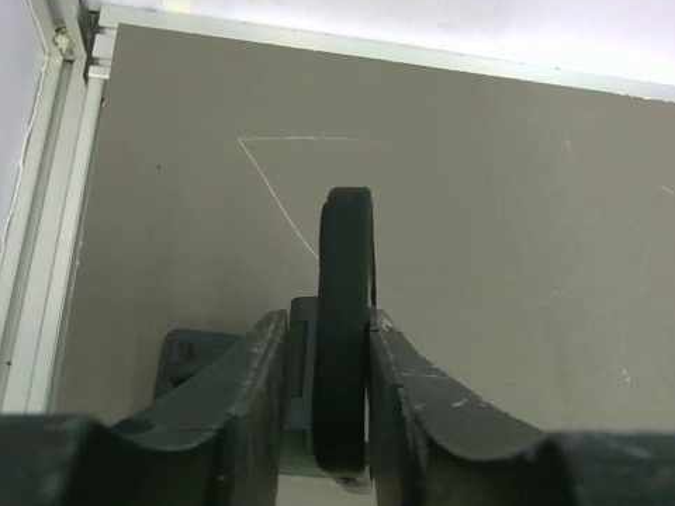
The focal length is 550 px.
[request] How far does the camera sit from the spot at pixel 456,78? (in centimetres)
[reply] 43.7
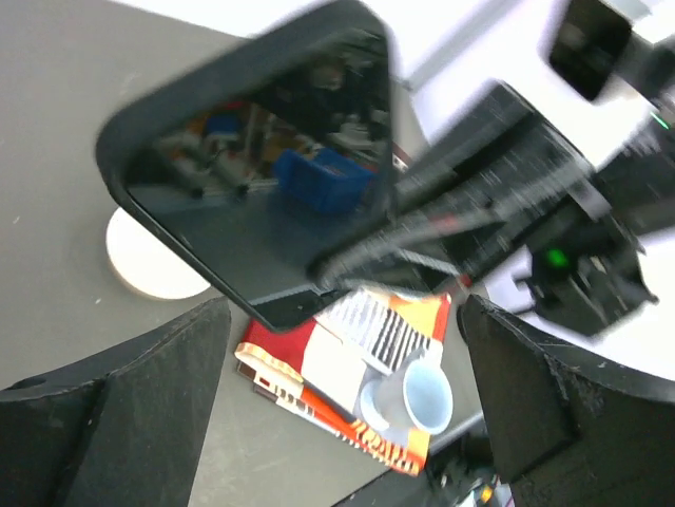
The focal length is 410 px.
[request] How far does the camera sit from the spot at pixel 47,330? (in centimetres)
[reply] 37.5
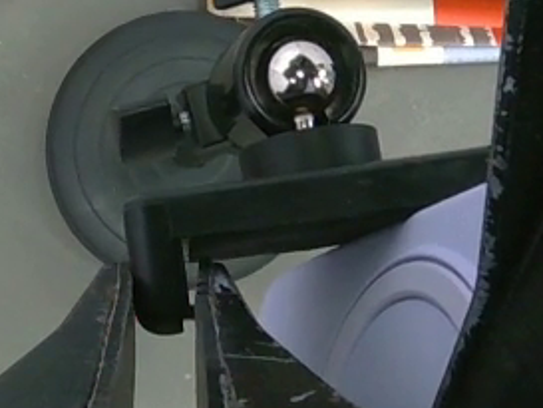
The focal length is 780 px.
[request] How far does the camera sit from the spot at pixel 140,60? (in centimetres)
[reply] 31.6
